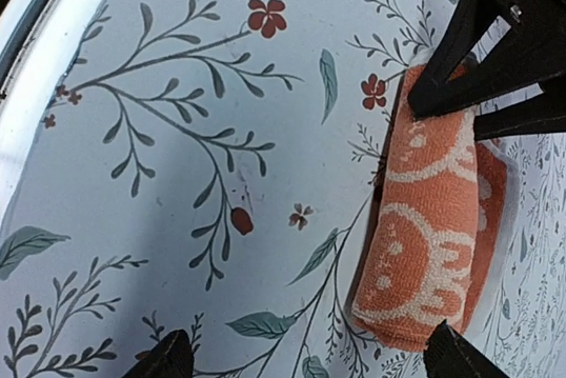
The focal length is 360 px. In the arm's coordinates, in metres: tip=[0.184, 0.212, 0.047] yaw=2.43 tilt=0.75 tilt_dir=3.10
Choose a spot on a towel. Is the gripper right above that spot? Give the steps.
Towel: pixel (447, 210)
Where the gripper would land: (244, 304)
Error right in the picture ~ 0.066 m
Error up in the picture ~ 0.033 m
Picture right, in the arm's axes = (cos(yaw), sin(yaw)) = (cos(2.43), sin(2.43)) = (-0.757, 0.653)
Picture up, in the arm's axes = (-sin(yaw), cos(yaw)) = (-0.653, -0.757)
Move = error right * picture right + error up * picture up = 0.066 * (-0.757, 0.653) + 0.033 * (-0.653, -0.757) = (-0.072, 0.018) m
Target = tip + move = (0.184, 0.212) + (-0.072, 0.018) = (0.112, 0.230) m
Distance to move = sqrt((-0.072)**2 + 0.018**2) = 0.074 m
Lined up (within 0.02 m)? 0.074 >= 0.02, so no
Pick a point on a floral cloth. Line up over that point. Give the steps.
Floral cloth: pixel (206, 161)
Where the gripper would land: (244, 304)
Error right in the picture ~ -0.012 m
Error up in the picture ~ 0.054 m
Picture right, in the arm's axes = (cos(yaw), sin(yaw)) = (cos(2.43), sin(2.43)) = (-0.757, 0.653)
Picture up, in the arm's axes = (-sin(yaw), cos(yaw)) = (-0.653, -0.757)
Move = error right * picture right + error up * picture up = -0.012 * (-0.757, 0.653) + 0.054 * (-0.653, -0.757) = (-0.026, -0.049) m
Target = tip + move = (0.184, 0.212) + (-0.026, -0.049) = (0.158, 0.163) m
Distance to move = sqrt((-0.026)**2 + (-0.049)**2) = 0.055 m
Lined up before the move (within 0.02 m)? 0.055 >= 0.02, so no
